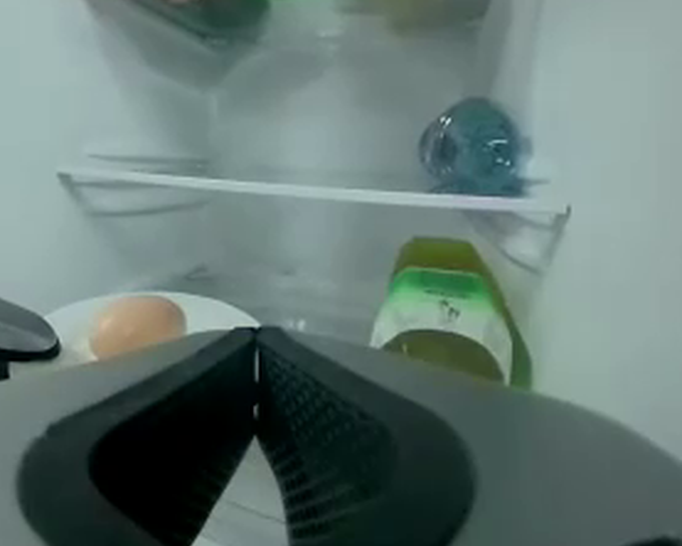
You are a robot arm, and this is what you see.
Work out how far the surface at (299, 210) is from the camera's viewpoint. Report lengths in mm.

I'd estimate 524 mm.

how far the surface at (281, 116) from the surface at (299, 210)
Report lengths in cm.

Around 13.7 cm, point to point.

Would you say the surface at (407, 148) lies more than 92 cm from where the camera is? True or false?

false

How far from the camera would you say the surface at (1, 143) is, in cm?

21.1 cm, roughly.

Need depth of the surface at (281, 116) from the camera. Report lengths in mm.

Somewhere near 490 mm.

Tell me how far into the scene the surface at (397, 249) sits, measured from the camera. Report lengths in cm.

Close to 51.4 cm.

